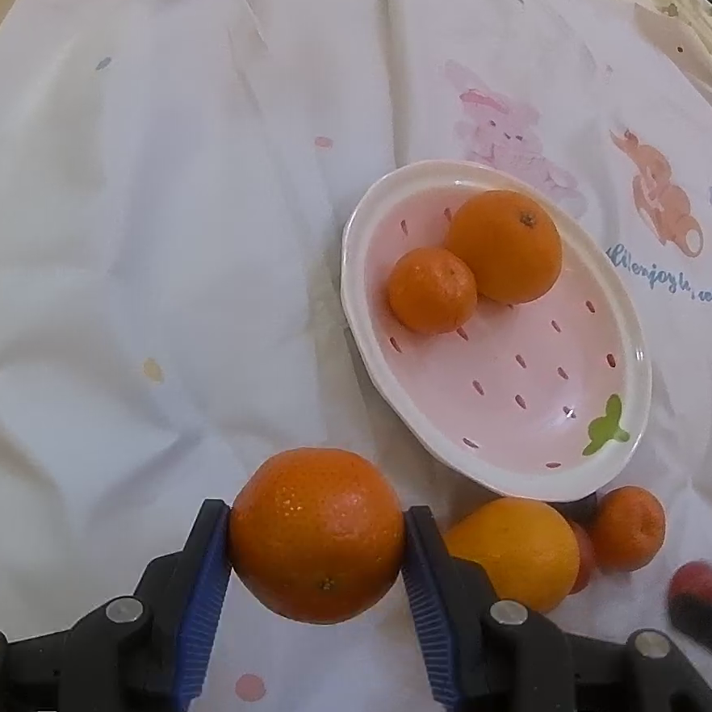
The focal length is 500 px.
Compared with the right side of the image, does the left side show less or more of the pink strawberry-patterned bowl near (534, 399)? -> less
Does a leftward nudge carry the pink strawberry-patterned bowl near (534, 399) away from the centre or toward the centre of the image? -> toward the centre
